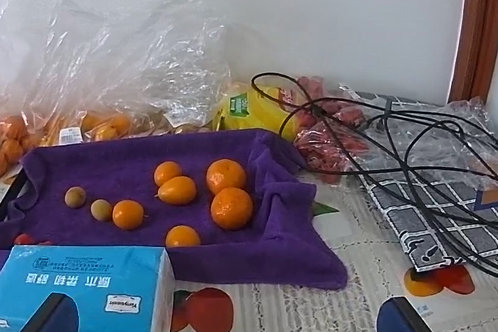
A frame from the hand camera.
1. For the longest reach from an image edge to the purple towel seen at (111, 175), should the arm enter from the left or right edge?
Right.
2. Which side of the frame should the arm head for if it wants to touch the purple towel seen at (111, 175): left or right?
Left.
